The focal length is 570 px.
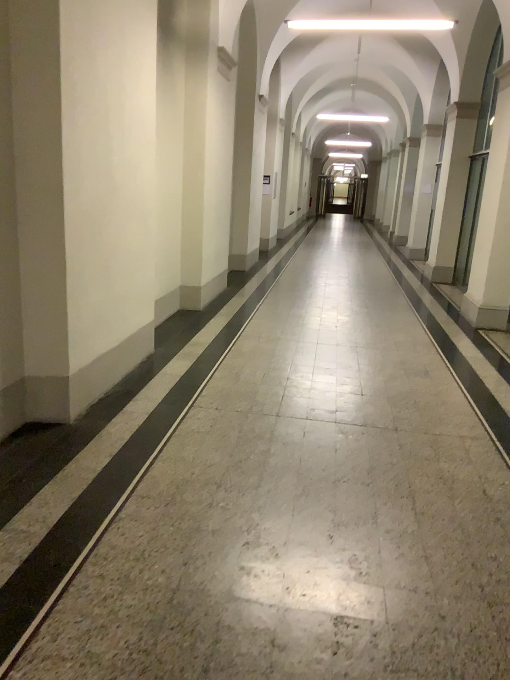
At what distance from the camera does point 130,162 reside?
14.0 feet

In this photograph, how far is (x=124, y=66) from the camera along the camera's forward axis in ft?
13.0

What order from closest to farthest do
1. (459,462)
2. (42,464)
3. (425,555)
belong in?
(425,555) < (42,464) < (459,462)

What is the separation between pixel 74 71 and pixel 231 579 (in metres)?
2.87

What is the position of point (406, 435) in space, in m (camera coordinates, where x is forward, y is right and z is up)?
(3.70, 1.00, -0.67)

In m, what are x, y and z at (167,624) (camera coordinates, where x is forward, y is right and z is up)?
(2.00, -0.31, -1.03)

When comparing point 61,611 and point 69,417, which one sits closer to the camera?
point 61,611

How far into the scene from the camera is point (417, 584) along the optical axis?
229 cm

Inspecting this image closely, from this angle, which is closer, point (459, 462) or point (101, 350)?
point (459, 462)

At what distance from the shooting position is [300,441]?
3.53 m

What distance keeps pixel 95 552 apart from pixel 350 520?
1176mm

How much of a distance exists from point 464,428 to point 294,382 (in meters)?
1.32

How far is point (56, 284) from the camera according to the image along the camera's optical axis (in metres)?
3.34

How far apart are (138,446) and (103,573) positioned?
45.1 inches

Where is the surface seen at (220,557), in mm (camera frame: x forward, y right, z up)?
(2375, -141, -946)

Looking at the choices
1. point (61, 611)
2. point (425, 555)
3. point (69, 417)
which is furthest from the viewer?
point (69, 417)

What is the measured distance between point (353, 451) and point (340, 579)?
47.4 inches

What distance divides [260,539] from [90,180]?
2.45 meters

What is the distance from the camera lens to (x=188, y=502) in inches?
109

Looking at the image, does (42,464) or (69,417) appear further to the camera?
(69,417)

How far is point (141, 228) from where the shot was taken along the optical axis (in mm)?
4699

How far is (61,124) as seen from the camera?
126 inches

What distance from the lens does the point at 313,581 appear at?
2.26 metres
